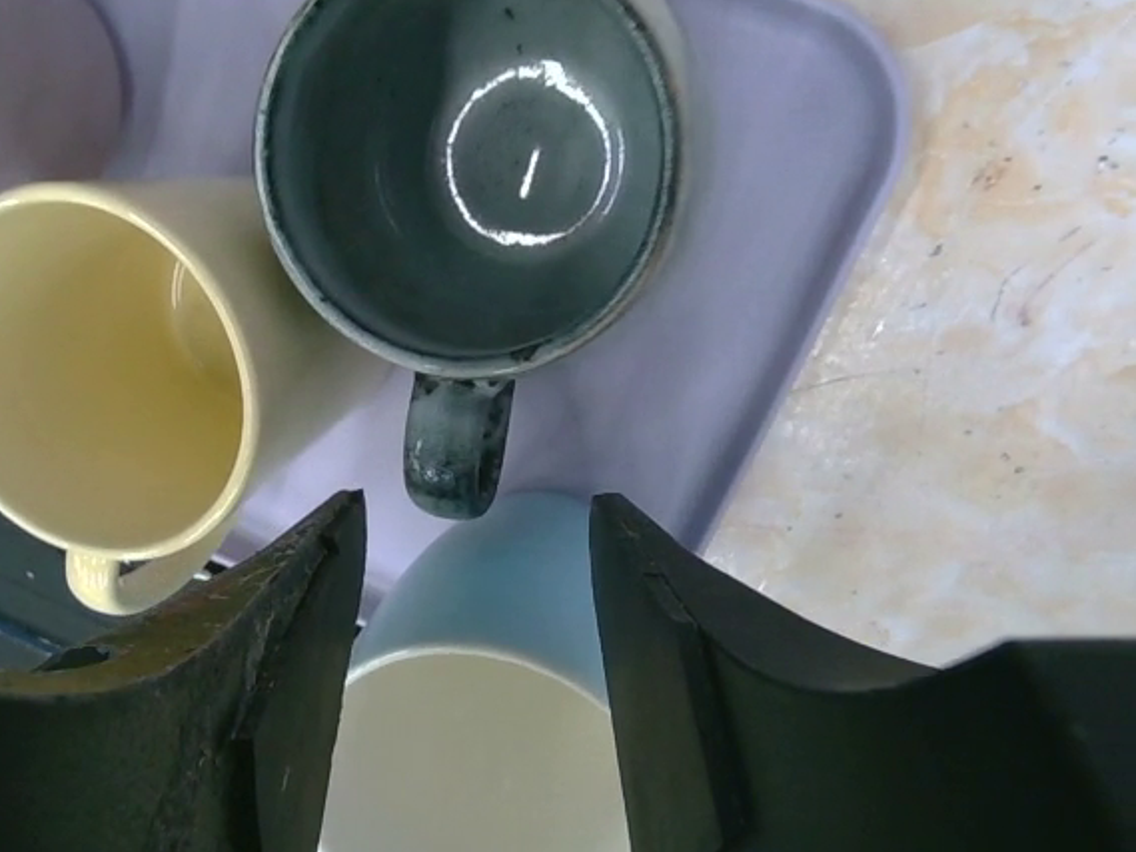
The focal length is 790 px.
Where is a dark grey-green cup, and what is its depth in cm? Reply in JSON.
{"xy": [468, 140], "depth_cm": 22.1}
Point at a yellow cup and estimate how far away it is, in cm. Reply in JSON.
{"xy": [126, 358], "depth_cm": 21.9}
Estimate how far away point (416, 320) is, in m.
0.168
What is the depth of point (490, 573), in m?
0.181
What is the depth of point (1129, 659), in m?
0.034
